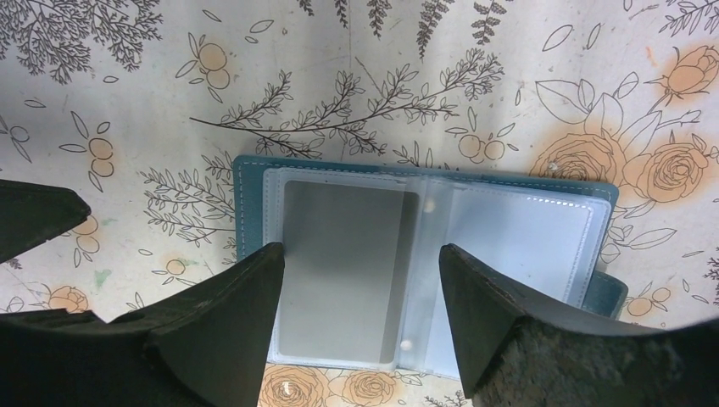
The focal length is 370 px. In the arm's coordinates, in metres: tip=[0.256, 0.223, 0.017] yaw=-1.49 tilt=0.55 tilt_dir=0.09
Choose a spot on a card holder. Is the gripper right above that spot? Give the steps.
Card holder: at (363, 225)
Going straight down, the gripper lands at: (361, 245)
Error right in the picture ≈ 0.001 m
Error up in the picture ≈ 0.009 m
Picture right, in the arm's axes = (cos(yaw), sin(yaw)) = (cos(-1.49), sin(-1.49)) = (0.081, -0.997)
Picture up, in the arm's axes = (-sin(yaw), cos(yaw)) = (0.997, 0.081)
Move = error right * picture right + error up * picture up = 0.001 * (0.081, -0.997) + 0.009 * (0.997, 0.081) = (0.009, 0.000) m
Target = tip + move = (0.256, 0.223) + (0.009, 0.000) = (0.265, 0.223) m
Distance to move = sqrt(0.009^2 + 0.000^2) = 0.009 m
Lined up (within 0.02 m)? 0.009 < 0.02, so yes
